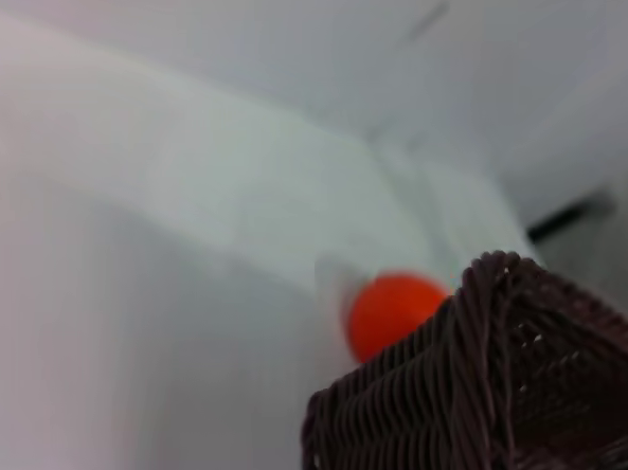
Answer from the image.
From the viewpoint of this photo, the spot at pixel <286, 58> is 50cm away.
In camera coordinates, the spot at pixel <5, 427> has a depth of 26cm.
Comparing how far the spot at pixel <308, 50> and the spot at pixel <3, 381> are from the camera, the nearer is the spot at pixel <3, 381>.
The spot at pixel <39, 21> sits 40cm from the camera.
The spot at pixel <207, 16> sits 44cm from the camera.
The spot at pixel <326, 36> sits 49cm from the camera.
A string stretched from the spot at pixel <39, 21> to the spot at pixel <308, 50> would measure 19cm.
